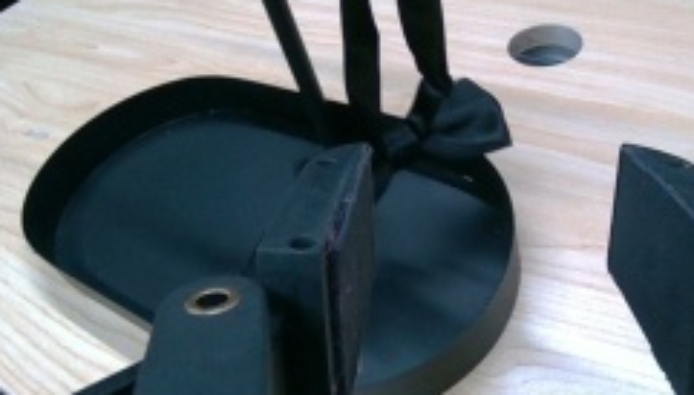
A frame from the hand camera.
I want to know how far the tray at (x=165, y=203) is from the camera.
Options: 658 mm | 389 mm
389 mm
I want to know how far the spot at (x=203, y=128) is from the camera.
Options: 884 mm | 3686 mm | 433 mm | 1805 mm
433 mm
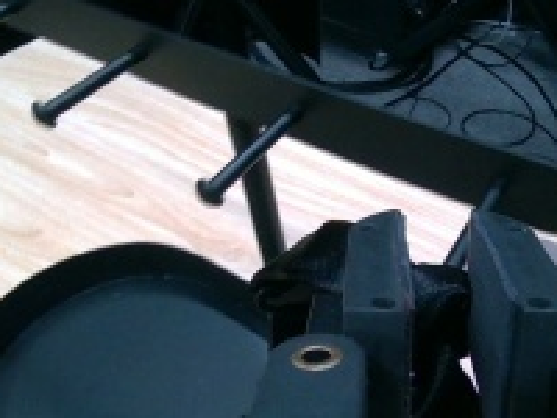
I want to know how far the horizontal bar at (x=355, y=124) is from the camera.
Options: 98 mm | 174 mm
174 mm
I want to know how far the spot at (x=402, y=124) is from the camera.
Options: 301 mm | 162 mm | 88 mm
162 mm
